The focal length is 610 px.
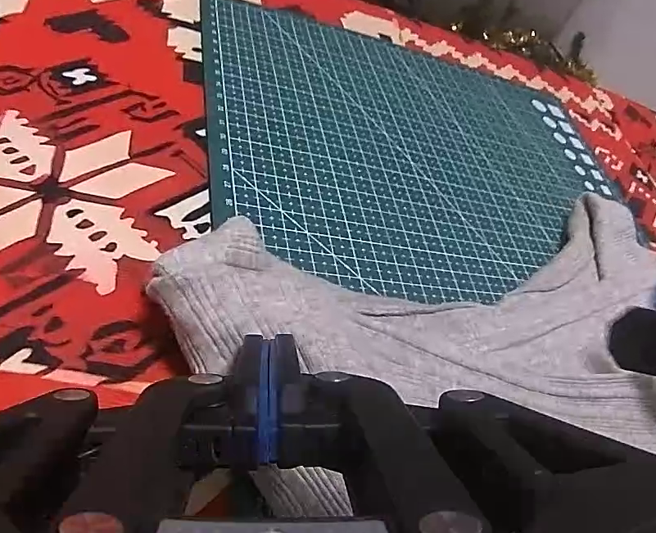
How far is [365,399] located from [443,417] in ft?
0.050

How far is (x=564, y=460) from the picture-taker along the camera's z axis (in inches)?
3.17

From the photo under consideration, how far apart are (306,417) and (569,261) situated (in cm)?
22.8

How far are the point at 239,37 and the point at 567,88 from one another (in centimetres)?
31.9

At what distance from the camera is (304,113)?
0.304 m

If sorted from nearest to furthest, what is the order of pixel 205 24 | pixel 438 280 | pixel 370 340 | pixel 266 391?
1. pixel 266 391
2. pixel 370 340
3. pixel 438 280
4. pixel 205 24

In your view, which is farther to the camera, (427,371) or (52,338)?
(427,371)

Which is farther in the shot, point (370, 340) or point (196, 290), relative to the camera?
point (370, 340)

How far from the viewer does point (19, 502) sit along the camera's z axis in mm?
63

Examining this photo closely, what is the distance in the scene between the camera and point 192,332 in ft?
0.574

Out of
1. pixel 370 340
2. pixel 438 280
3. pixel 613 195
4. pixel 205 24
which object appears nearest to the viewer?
pixel 370 340

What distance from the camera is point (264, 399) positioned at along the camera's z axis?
11.3 centimetres

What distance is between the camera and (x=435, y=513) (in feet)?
0.218

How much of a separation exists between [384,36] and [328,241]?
0.740 feet

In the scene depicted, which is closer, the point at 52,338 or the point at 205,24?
the point at 52,338

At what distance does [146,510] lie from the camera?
62mm

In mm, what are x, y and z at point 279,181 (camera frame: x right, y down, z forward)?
(-21, -37, 264)

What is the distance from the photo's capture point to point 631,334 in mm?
221

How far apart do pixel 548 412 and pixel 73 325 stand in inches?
6.90

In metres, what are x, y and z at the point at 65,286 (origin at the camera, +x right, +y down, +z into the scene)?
(-0.087, 0.008, 0.190)

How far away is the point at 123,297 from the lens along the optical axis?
0.197 m

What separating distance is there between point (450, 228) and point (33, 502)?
0.827 ft

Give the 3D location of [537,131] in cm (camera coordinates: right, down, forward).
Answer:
(15.1, -9.3, 41.0)
